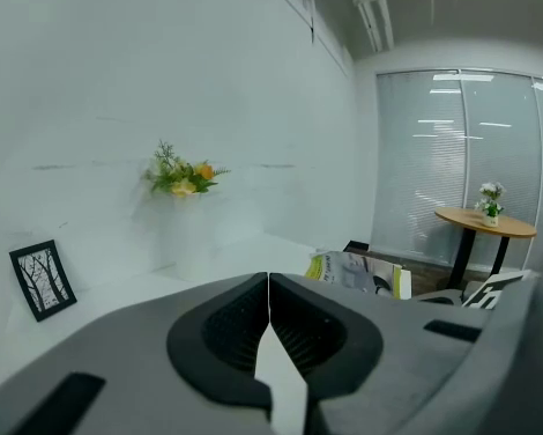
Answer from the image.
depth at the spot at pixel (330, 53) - 1.141 meters
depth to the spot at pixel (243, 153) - 0.644 meters
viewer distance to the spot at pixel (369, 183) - 2.133 meters
